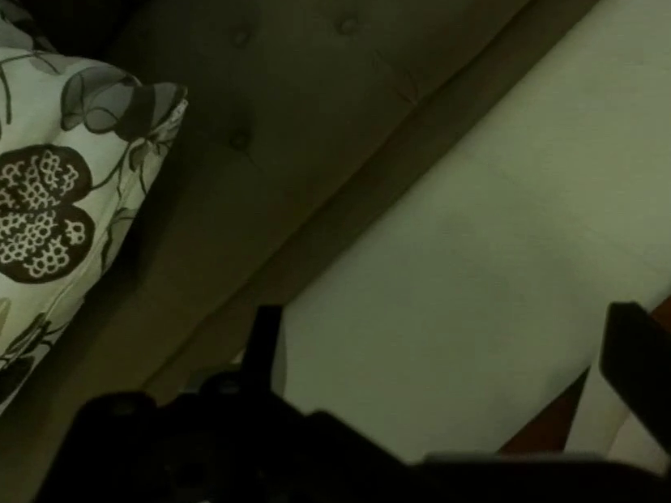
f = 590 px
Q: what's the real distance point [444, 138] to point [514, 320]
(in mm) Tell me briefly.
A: Best guess: 228 millimeters.
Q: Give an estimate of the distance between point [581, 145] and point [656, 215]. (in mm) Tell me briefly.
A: Around 111 millimeters, point to point.
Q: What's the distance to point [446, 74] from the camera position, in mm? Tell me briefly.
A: About 583 millimeters from the camera.
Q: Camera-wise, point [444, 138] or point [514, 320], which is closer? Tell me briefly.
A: Closer: point [514, 320]
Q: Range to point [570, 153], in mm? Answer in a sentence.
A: It's 551 millimeters away.
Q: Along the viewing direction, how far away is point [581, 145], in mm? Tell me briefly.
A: Somewhere near 548 millimeters.
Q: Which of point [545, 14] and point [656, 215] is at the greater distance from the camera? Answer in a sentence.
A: The more distant is point [545, 14].
